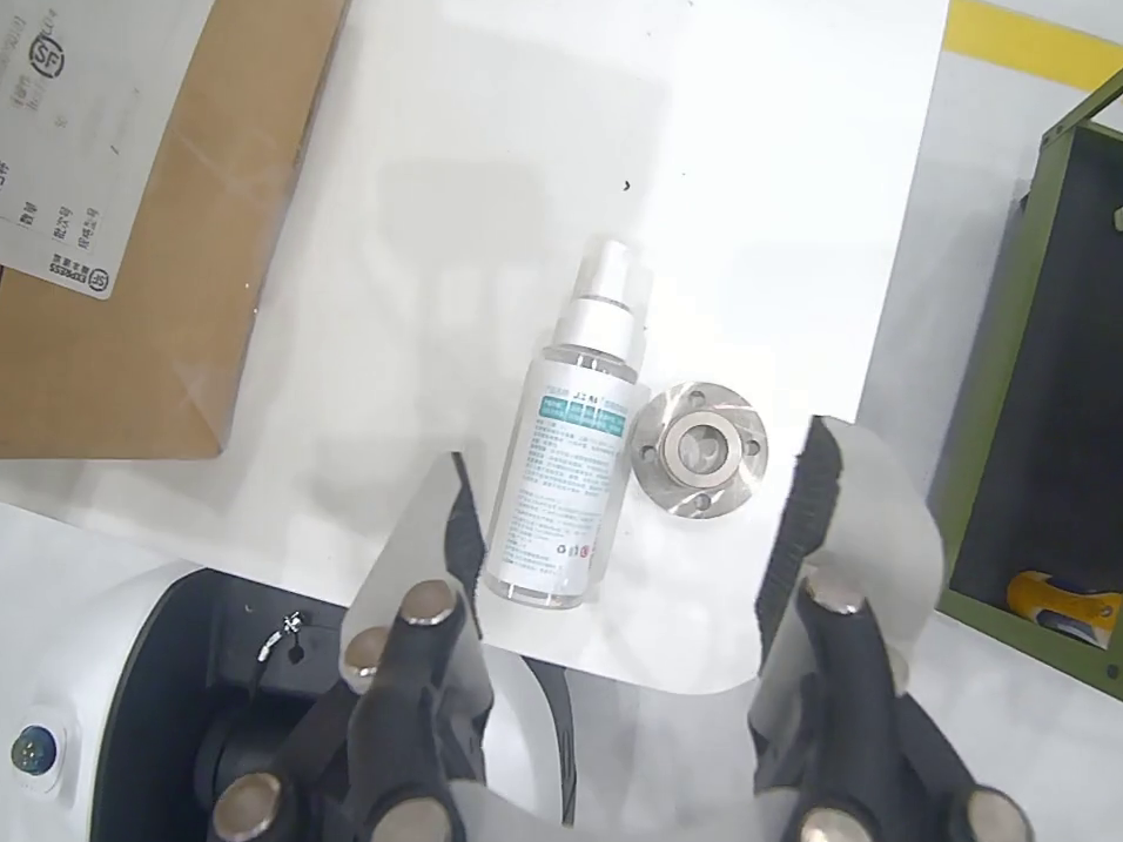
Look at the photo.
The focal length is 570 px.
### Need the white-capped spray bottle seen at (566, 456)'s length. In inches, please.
Approx. 5.5 inches.

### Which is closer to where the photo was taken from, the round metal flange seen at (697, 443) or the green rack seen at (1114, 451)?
The round metal flange.

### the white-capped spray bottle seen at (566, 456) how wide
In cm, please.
Approx. 4.0 centimetres.

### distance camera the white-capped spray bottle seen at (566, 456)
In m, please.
Approx. 0.201 metres.

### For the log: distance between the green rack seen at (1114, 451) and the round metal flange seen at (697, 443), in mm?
Approx. 767 millimetres.

